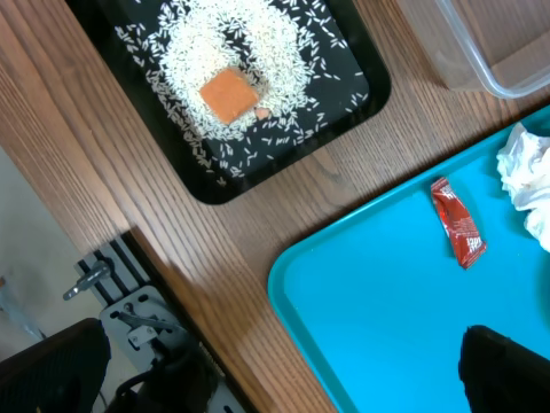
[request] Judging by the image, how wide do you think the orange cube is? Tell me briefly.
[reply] Around 37mm across.
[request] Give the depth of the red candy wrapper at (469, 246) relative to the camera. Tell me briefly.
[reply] Looks like 332mm.
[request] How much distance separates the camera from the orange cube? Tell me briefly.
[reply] Maybe 305mm.
